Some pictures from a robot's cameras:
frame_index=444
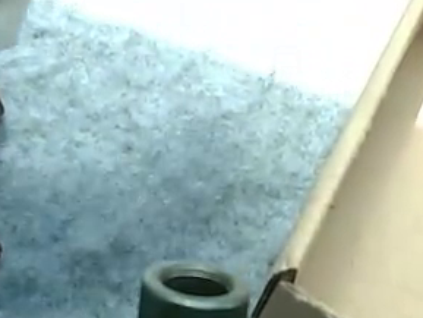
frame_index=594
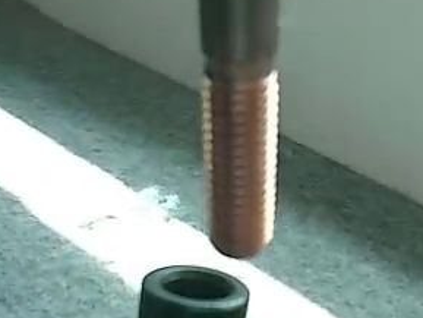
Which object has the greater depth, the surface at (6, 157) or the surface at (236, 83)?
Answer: The surface at (6, 157).
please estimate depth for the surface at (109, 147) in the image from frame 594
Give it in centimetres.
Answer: Roughly 47.6 cm.
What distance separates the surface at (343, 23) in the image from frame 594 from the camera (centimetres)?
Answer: Roughly 50.4 cm.
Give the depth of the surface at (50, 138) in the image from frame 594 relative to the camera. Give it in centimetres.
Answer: Roughly 47.0 cm.
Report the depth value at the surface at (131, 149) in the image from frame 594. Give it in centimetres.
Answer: Roughly 48.0 cm.
